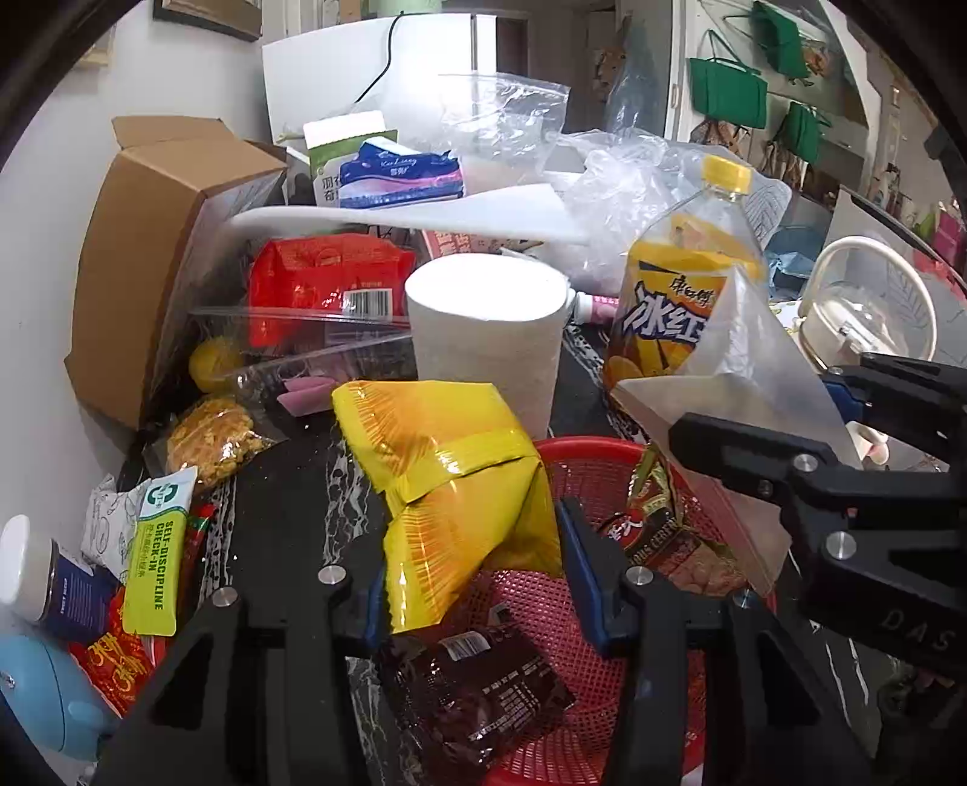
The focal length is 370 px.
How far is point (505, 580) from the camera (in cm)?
19.0
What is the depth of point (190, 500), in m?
0.187
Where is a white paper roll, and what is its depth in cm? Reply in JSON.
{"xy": [488, 317], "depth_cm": 14.1}
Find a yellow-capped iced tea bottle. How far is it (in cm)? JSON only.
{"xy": [683, 257], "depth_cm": 17.2}
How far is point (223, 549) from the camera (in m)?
0.195
